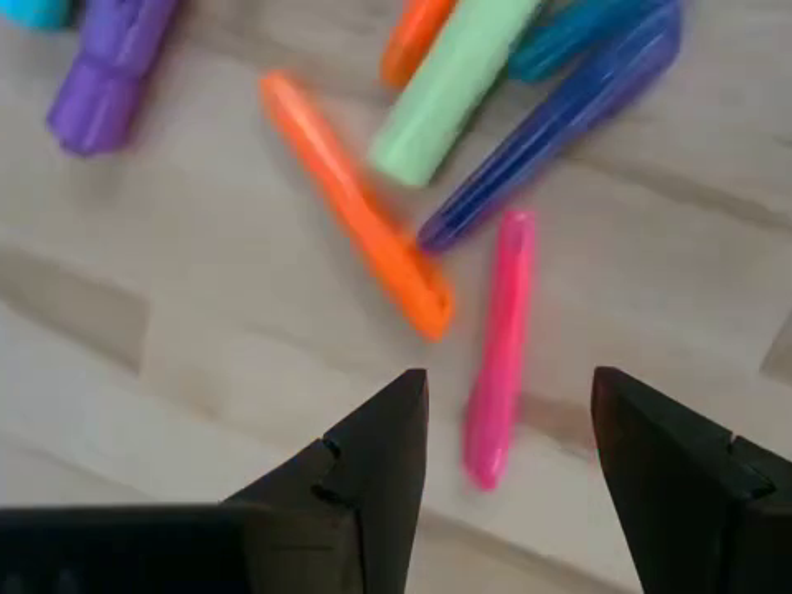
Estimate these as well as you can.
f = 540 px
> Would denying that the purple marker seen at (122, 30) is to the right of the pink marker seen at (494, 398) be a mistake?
No.
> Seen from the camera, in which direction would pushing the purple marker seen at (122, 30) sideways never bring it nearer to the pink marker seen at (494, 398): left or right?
Left.
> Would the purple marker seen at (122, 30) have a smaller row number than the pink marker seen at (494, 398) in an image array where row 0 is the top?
Yes.
